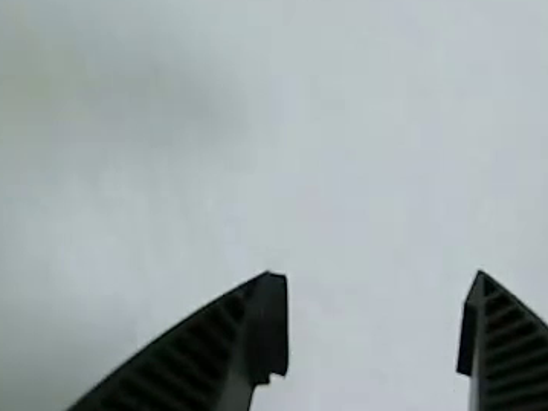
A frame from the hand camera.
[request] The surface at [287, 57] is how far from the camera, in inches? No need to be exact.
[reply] 7 in
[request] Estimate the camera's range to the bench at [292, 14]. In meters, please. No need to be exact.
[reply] 0.19 m
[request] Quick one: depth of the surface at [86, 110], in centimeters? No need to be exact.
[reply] 20 cm
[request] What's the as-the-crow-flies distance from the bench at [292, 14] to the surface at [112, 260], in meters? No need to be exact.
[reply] 0.09 m
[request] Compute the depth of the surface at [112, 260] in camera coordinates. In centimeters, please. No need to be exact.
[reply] 21 cm
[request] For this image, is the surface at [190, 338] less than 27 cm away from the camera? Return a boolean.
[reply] true
